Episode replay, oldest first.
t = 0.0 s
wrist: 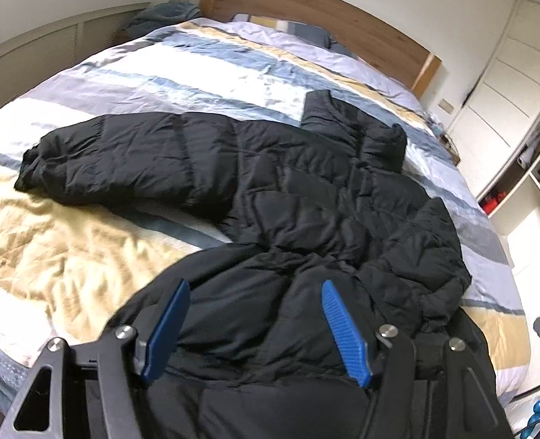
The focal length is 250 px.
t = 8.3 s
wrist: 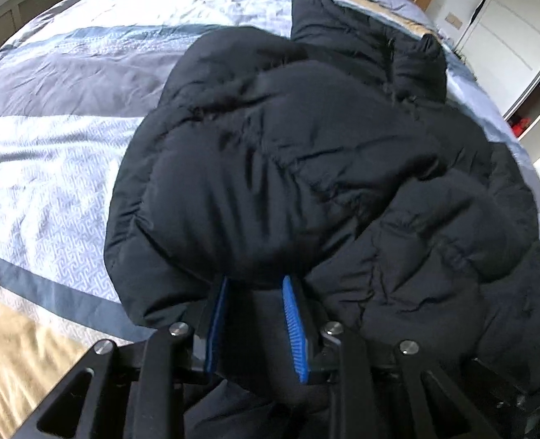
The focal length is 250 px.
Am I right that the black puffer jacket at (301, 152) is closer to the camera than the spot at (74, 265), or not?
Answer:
yes
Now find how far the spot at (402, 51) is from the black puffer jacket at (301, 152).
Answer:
roughly 34.2 centimeters
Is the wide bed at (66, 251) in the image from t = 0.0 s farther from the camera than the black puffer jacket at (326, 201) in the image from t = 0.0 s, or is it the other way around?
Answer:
The black puffer jacket is further.
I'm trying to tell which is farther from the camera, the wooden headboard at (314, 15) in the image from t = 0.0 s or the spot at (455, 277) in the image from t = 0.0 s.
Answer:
The wooden headboard at (314, 15) in the image from t = 0.0 s lies farther out.
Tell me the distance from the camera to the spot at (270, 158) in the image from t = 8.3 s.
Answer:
Maybe 11.4 centimeters.
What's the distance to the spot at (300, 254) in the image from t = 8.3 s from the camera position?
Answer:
It's about 10.8 centimeters away.
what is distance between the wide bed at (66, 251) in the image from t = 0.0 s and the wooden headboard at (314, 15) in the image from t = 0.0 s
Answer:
Straight line: 190.7 centimeters.
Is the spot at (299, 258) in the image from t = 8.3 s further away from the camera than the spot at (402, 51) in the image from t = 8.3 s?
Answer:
no
